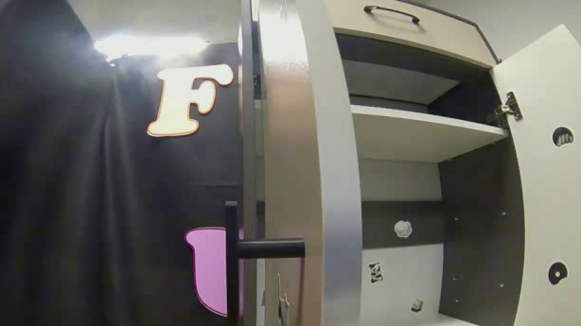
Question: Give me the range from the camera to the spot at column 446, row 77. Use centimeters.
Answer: 57.0 cm

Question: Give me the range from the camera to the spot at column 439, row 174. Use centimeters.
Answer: 73.9 cm

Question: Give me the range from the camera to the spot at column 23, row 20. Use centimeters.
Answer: 41.0 cm

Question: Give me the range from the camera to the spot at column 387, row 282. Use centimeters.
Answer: 65.4 cm

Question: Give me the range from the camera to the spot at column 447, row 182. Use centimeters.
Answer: 70.7 cm

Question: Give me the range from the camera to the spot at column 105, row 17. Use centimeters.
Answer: 90.0 cm

